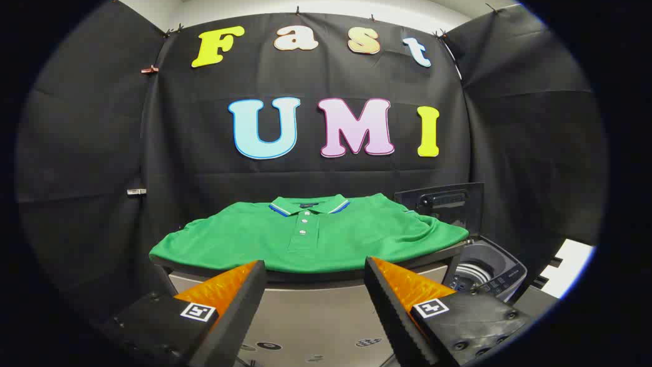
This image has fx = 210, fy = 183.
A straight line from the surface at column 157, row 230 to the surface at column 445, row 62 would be 2064mm long.
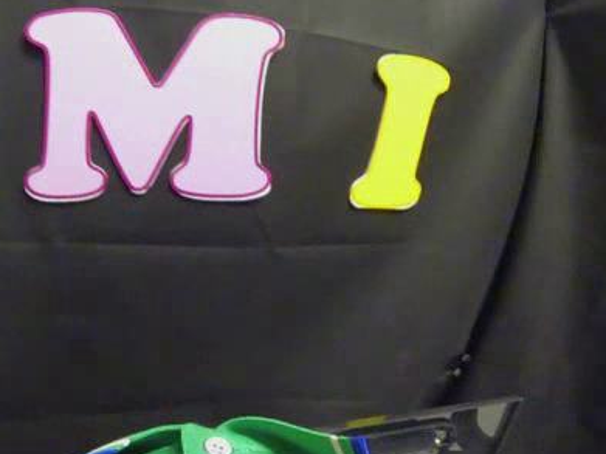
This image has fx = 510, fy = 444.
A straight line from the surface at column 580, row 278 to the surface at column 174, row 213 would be 787mm long.
